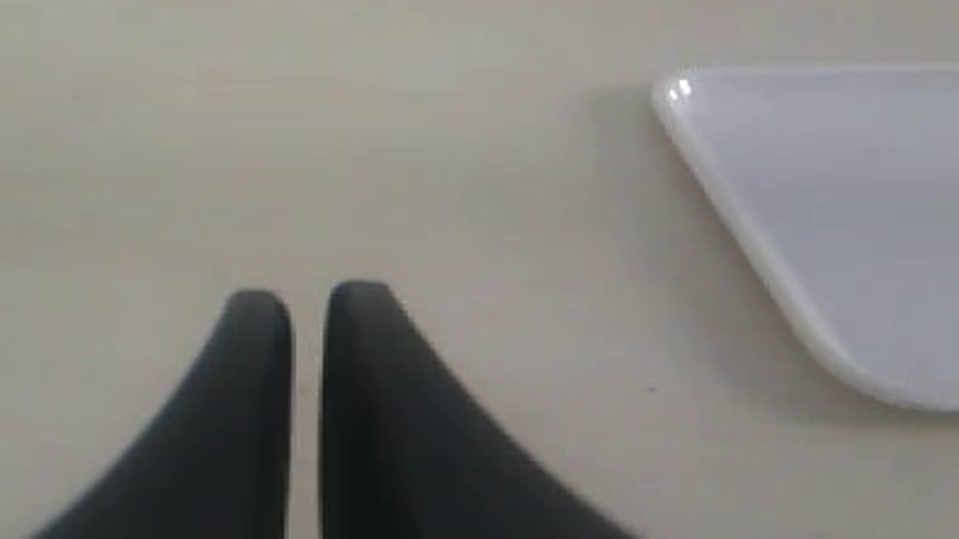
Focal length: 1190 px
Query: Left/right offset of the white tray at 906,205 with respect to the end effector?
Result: right: 22.3 centimetres
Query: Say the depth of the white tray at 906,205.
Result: approximately 45.1 centimetres
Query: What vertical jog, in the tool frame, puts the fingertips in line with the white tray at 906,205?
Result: down: 12.0 centimetres
